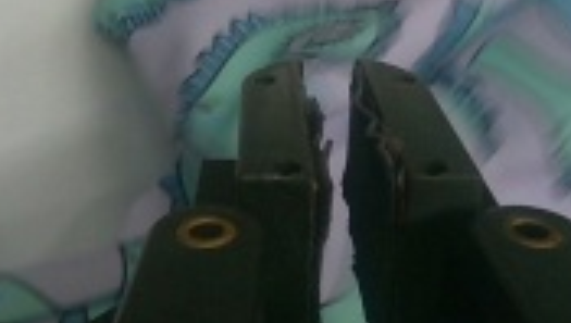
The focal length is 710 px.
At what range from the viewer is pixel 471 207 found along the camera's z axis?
76 millimetres

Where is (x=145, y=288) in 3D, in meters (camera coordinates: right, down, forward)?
(-0.012, 0.011, 0.063)

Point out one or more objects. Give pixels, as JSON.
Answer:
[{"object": "cloth", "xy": [562, 83]}]

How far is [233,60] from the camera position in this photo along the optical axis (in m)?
0.158

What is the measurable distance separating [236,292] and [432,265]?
0.078ft

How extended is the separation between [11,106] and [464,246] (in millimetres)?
138

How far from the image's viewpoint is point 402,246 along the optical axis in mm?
77

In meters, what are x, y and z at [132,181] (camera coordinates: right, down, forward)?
(-0.039, 0.005, 0.180)

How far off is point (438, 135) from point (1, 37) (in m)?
0.137

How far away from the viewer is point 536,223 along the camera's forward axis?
0.071 metres

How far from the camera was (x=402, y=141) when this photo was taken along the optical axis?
3.31 inches

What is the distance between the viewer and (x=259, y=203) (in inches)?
3.13

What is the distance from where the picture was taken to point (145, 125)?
0.612 ft

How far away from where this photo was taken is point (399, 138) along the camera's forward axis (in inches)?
3.36
